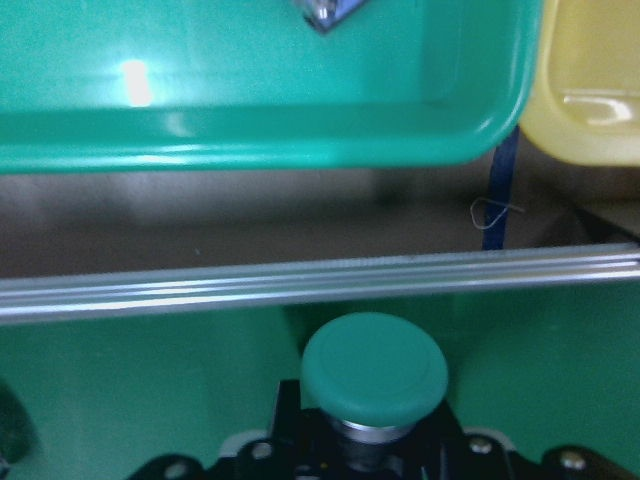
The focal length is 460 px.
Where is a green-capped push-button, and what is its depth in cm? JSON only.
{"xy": [374, 370], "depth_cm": 13.6}
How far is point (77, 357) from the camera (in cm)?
16.2
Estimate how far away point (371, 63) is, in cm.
18.4
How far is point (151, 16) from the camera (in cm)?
17.8
